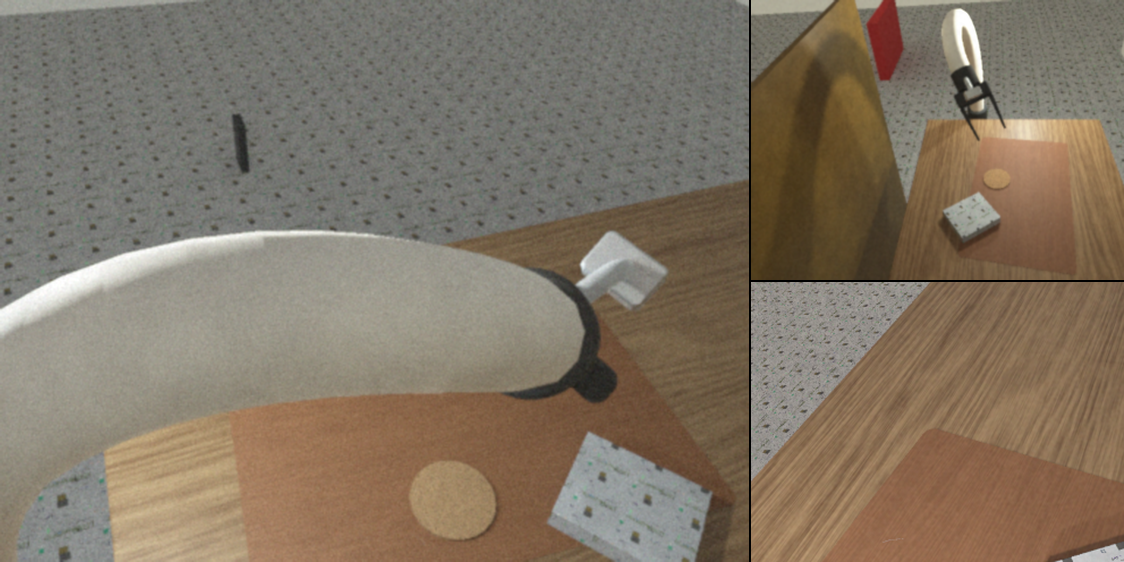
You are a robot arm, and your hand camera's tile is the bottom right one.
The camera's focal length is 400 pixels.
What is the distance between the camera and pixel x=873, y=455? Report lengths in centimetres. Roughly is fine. Approximately 55 cm.
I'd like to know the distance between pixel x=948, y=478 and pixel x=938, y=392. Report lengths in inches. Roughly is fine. Best guess: 7 in.
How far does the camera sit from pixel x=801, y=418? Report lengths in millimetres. Maybe 2249 mm.
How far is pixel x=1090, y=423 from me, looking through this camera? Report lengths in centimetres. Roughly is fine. I'd say 49 cm.
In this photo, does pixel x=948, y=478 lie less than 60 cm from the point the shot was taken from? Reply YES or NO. YES
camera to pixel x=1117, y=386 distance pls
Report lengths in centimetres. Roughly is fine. 53 cm or so.
